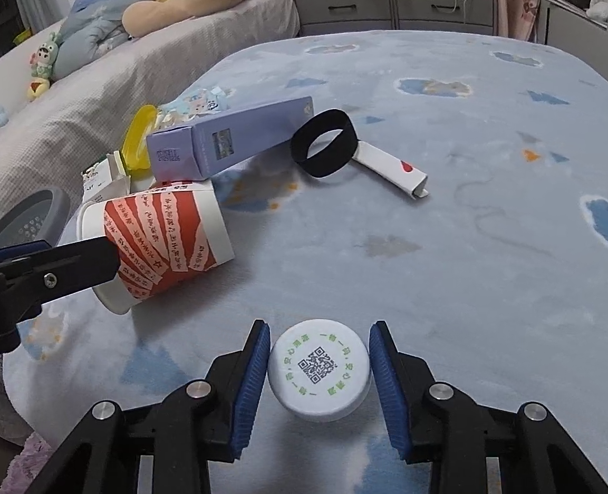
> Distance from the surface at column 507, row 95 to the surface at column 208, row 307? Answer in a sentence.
Between the surface at column 208, row 307 and the surface at column 507, row 95, the distance is 0.357 m.
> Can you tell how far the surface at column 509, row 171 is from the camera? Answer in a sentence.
Along the camera's viewing axis, the surface at column 509, row 171 is 0.201 m out.
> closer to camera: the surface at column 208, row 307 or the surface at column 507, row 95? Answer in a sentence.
Between the surface at column 507, row 95 and the surface at column 208, row 307, the nearer to the camera turns out to be the surface at column 208, row 307.
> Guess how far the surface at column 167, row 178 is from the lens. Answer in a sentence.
Measured from the camera, the surface at column 167, row 178 is 0.179 m away.
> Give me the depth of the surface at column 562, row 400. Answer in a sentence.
The camera sees the surface at column 562, row 400 at a depth of 0.102 m.
